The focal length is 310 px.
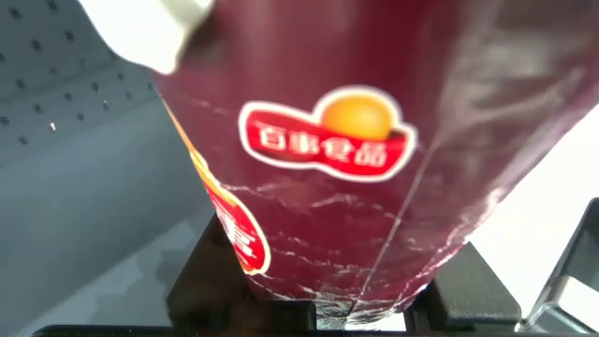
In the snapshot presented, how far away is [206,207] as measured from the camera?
0.28 metres
